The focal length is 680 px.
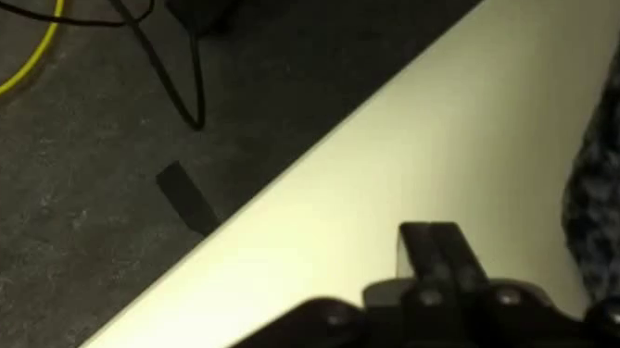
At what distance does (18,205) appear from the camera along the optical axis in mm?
1160

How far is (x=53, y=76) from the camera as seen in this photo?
44.52 inches

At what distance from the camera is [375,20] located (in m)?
1.084

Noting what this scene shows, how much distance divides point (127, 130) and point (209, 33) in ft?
0.700

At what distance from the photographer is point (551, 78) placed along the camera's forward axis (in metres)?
0.264

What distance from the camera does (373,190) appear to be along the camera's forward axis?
272 millimetres

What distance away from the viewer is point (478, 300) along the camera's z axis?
12.8 cm

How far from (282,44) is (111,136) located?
1.069 feet

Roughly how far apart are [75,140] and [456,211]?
3.236 ft

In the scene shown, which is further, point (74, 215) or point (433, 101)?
point (74, 215)

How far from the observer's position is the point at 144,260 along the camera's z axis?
116.7 centimetres

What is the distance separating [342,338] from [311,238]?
162 mm

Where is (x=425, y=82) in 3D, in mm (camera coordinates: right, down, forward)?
(45, -36, 269)

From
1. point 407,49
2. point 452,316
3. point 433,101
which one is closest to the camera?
point 452,316

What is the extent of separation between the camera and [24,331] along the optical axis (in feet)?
3.892

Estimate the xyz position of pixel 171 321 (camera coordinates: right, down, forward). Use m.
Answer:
(-0.058, 0.062, 0.284)

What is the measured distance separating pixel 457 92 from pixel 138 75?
3.056 ft

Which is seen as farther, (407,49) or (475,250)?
(407,49)

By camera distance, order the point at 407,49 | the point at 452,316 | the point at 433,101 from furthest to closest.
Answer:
the point at 407,49, the point at 433,101, the point at 452,316

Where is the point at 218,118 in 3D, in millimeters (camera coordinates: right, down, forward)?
(-152, -91, 1123)

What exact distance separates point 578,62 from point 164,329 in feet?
0.648

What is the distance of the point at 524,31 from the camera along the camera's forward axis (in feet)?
0.867
